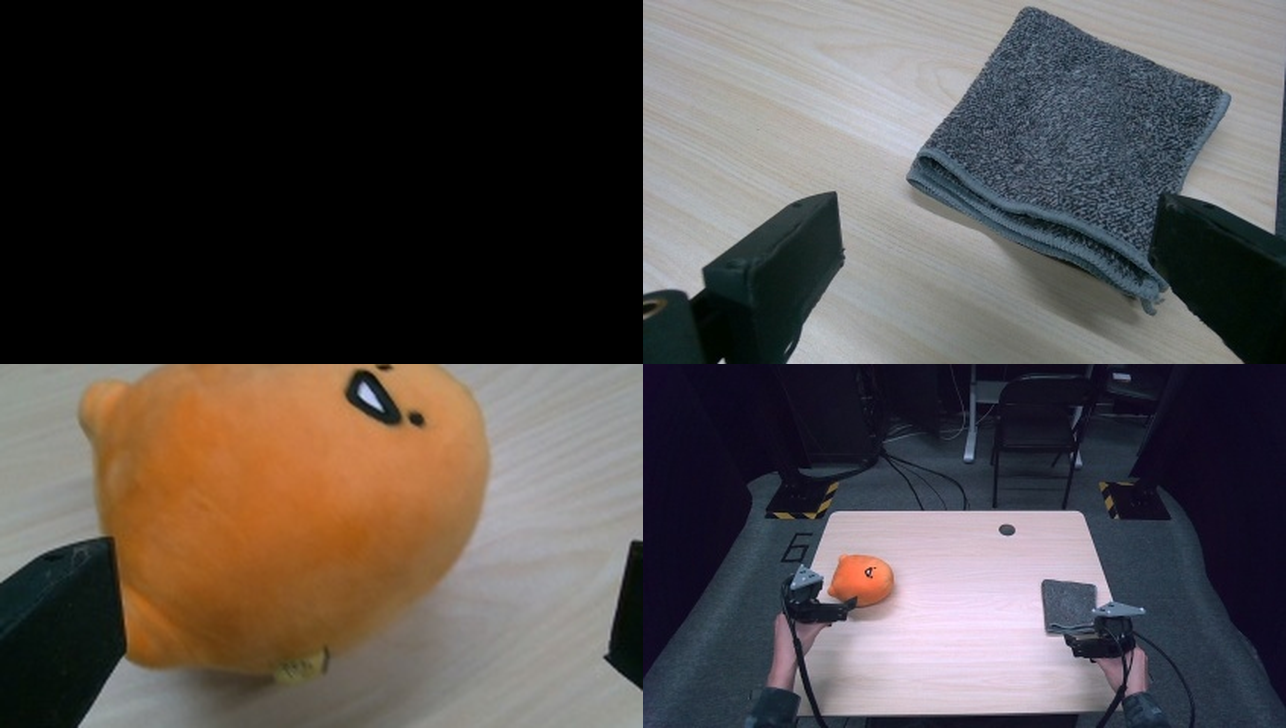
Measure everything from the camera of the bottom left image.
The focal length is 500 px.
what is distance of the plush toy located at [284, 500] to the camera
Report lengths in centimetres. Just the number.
12.1
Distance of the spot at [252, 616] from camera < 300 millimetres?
Yes
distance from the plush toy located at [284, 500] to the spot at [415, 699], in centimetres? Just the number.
11.9
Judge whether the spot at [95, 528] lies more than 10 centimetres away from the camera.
Yes
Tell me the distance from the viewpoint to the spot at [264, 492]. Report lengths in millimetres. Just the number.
122
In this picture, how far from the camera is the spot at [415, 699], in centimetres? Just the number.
20.3
